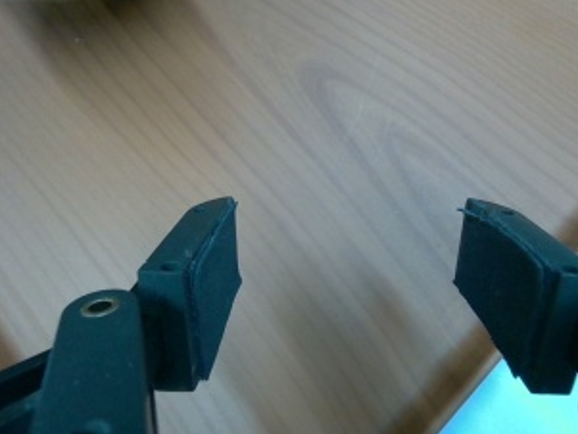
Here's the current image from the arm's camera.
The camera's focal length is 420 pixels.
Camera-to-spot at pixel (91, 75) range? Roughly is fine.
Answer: 165 mm.
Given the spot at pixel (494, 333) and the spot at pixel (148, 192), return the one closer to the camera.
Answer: The spot at pixel (494, 333).
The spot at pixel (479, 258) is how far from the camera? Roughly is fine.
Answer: 90 mm.
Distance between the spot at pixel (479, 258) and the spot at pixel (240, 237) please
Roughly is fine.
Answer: 76 mm.
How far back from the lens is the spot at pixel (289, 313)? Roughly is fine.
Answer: 129 mm.
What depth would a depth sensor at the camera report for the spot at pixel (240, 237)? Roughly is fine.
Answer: 139 mm.
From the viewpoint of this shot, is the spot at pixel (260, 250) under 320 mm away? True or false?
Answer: True.
